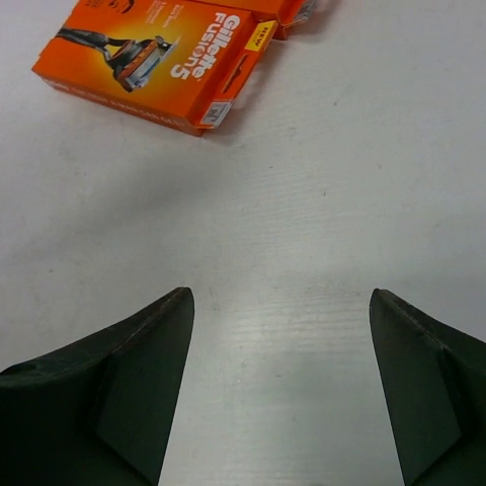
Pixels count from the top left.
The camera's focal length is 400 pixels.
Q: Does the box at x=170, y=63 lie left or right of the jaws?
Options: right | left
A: left
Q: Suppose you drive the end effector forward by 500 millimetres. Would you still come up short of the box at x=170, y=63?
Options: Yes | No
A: No
